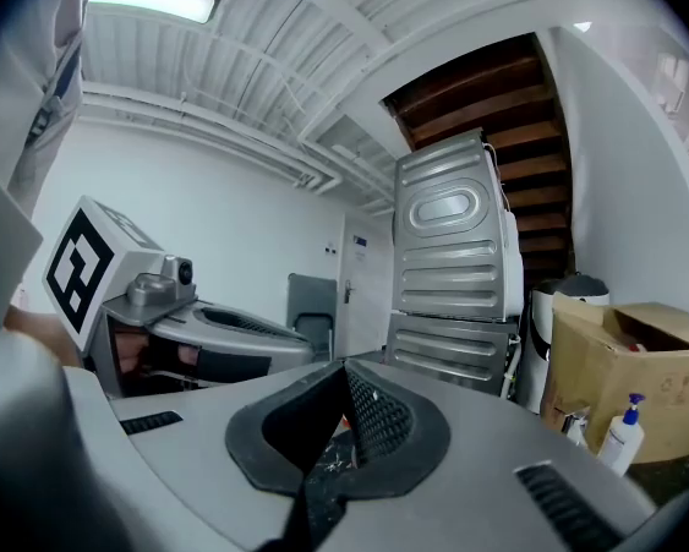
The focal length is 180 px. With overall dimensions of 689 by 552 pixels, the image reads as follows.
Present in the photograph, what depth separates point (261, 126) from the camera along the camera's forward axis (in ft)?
4.95

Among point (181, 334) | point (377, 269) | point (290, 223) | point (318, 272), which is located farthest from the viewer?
point (377, 269)

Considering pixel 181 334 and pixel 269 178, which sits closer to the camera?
pixel 181 334

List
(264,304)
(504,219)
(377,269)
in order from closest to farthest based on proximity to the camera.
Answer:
(504,219), (264,304), (377,269)

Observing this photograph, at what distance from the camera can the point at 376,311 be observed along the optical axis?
2953 millimetres

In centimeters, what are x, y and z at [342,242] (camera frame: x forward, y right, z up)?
(251.5, -3.3, 45.6)

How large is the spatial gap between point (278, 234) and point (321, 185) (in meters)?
0.82

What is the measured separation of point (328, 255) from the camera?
2350mm

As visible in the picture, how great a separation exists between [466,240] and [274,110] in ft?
6.40

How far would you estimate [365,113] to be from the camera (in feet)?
3.79

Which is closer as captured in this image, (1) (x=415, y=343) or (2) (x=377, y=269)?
(1) (x=415, y=343)

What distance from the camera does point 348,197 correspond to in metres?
2.61

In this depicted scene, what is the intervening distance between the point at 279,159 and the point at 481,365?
7.191 feet

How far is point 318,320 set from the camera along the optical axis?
1998 millimetres

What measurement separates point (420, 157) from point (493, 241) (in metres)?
0.55

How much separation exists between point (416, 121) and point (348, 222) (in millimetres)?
1581

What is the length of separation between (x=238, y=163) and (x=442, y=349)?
2304mm

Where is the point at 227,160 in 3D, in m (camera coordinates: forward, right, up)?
(1.521, -1.209, 1.184)

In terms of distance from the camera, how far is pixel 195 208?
4.446 feet

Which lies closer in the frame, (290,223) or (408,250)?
(408,250)

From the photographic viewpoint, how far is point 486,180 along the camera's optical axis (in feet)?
1.87

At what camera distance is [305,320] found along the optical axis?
188.5 cm

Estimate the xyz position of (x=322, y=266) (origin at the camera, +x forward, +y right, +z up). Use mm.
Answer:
(2280, -274, 121)
